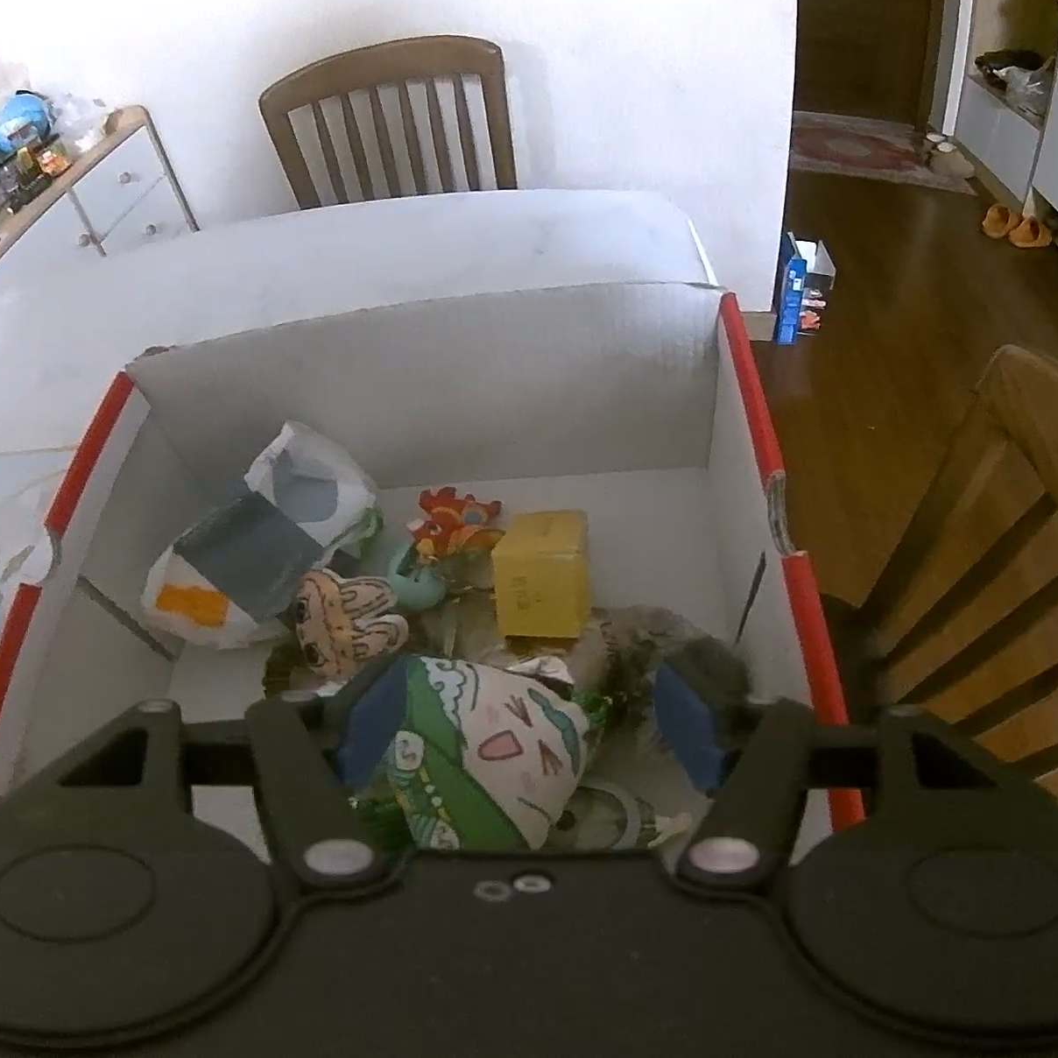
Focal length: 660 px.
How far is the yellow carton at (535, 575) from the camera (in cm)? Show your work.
Actual size: about 3.2 cm
Endpoints: (494, 578), (588, 573)
Apparent size = sqrt((588 - 494)^2 + (578 - 573)^2) = 94 px
Depth = focal length * actual size / apparent size = 660 * 3.2 / 94 = 22.5 cm
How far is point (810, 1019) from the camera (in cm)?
3.5
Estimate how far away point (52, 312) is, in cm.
55.7
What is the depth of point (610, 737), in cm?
24.1
